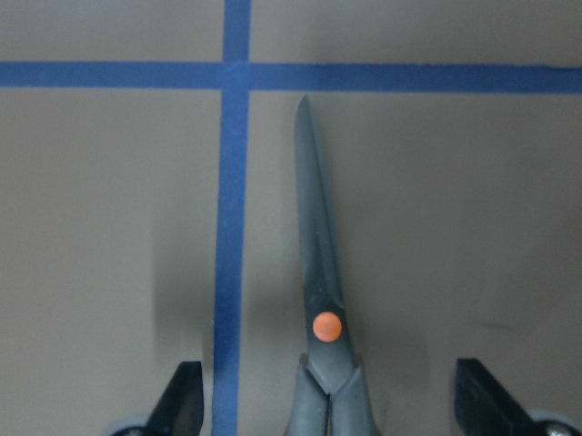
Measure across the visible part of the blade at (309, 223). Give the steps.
Actual span ≈ 9.8 cm
Opposite edges: (295, 119), (334, 391)
Span in pixels = √((334 - 295)² + (391 - 119)²) = 275 px
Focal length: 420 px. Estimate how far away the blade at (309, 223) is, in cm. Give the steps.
Depth = focal length · actual span / span in pixels = 420 · 9.8 / 275 = 15.0 cm
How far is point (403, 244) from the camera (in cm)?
15.1
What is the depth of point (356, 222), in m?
0.152
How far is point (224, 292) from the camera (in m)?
0.158
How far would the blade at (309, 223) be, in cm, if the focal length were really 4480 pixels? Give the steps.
Depth = focal length · actual span / span in pixels = 4480 · 9.8 / 275 = 159.7 cm
